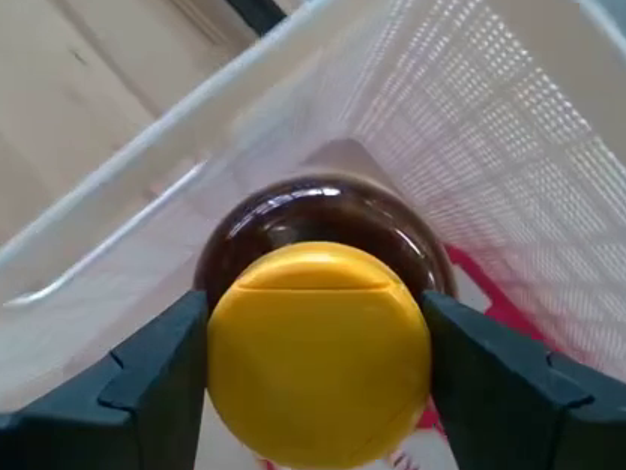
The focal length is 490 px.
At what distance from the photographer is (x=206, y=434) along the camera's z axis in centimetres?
32.5

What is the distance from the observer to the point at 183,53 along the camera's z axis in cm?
34.4

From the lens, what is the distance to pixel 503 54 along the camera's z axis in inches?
6.89

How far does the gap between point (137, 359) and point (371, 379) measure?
4.5cm

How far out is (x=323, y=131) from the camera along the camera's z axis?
298mm

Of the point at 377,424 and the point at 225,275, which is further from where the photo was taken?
the point at 225,275

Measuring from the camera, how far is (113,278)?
0.22 metres

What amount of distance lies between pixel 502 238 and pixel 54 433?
25.3cm

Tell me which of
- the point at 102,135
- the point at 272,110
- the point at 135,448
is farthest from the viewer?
the point at 102,135

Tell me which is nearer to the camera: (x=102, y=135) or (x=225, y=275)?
(x=225, y=275)

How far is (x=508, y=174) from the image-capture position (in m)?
0.22

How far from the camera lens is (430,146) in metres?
0.26

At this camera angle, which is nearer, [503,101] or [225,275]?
[225,275]

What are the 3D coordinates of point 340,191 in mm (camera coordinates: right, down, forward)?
(7, -11, 125)

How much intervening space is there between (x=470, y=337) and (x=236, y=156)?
137 millimetres

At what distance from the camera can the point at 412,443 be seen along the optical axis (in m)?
0.26

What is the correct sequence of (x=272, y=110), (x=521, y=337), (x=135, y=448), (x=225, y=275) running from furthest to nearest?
(x=272, y=110) > (x=225, y=275) > (x=521, y=337) > (x=135, y=448)

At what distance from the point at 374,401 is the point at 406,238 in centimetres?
4.3

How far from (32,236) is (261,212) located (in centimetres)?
6.4

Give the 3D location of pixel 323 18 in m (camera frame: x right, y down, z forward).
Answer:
(0.003, -0.063, 0.140)

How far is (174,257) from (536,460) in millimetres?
253

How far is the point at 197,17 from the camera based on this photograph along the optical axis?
345 millimetres

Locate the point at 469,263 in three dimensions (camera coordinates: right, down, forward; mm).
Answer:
(84, 15, 270)
